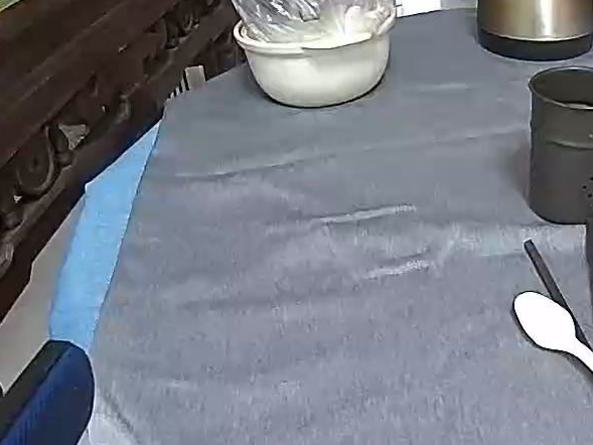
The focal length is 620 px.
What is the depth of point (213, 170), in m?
0.578
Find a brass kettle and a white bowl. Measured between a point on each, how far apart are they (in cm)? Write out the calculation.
Brass kettle: pixel (534, 3), depth ≈ 70.7 cm
White bowl: pixel (299, 76), depth ≈ 64.9 cm
Gap in the image plane ≈ 29.4 cm
Depth gap = 70.7 - 64.9 = 5.8 cm
Straight-line distance = √(gap in the image plane² + depth gap²) = √(29.4² + 5.8²) = 30.0 cm
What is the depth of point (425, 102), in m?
0.661
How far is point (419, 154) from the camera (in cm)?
56.8
